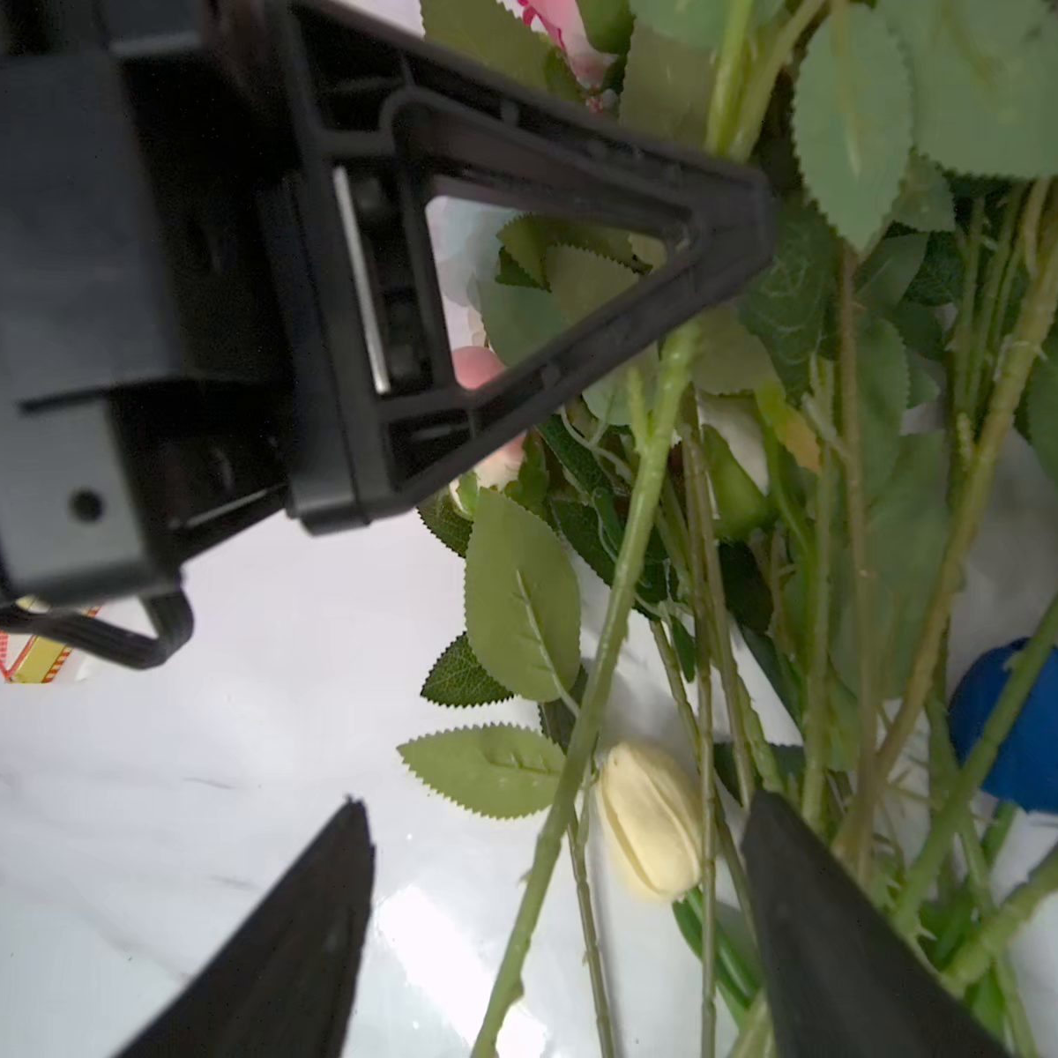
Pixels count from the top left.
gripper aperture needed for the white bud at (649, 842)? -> 30 mm
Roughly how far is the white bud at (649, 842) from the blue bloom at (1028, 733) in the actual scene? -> 105 mm
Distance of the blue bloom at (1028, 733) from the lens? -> 154 mm
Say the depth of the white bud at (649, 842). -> 176 mm
